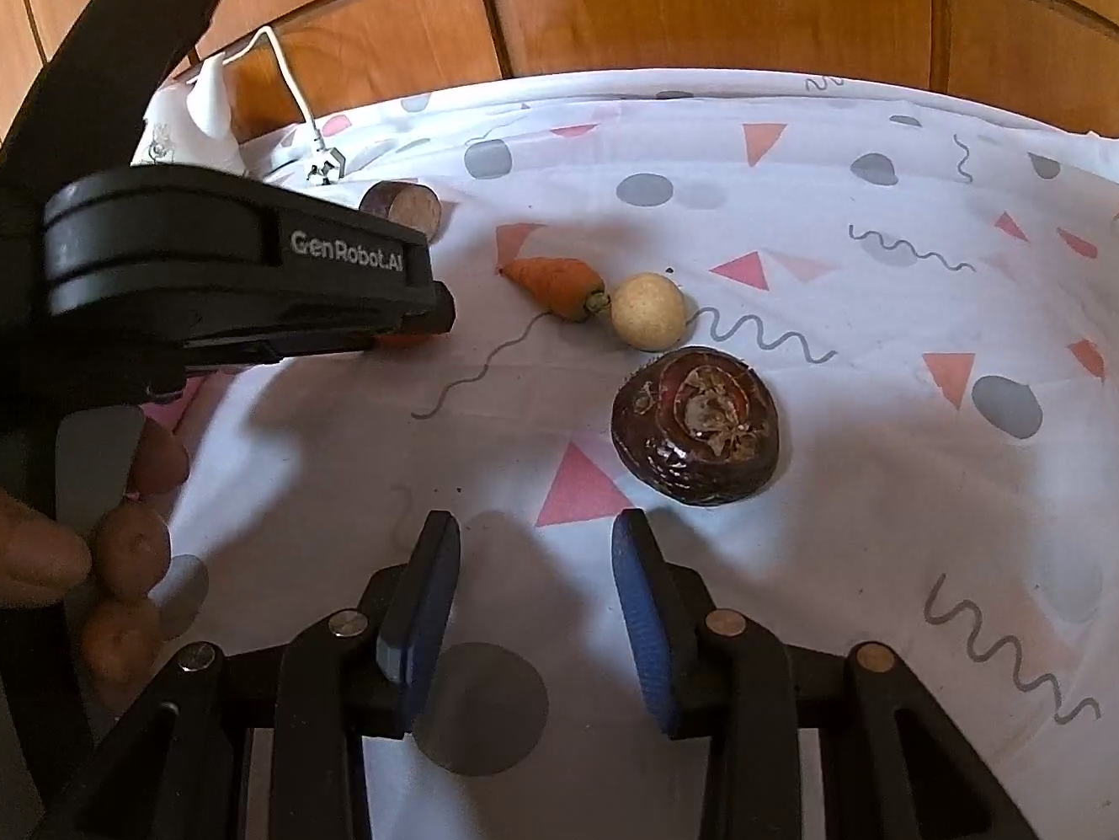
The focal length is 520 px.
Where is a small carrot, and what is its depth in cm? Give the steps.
Location: (567, 286)
Edges: (539, 304), (575, 259)
Size in the image = √((575 - 539)² + (304 - 259)²) = 58 px
Actual size ≈ 2.1 cm
Depth = focal length · actual size / size in the image = 520 · 2.1 / 58 = 18.8 cm
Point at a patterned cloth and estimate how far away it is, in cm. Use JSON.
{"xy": [968, 302], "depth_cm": 15.8}
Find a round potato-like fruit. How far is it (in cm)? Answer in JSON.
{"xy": [693, 420], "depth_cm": 12.1}
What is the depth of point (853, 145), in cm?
23.1
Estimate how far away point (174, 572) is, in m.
0.129
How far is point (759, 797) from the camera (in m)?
0.042
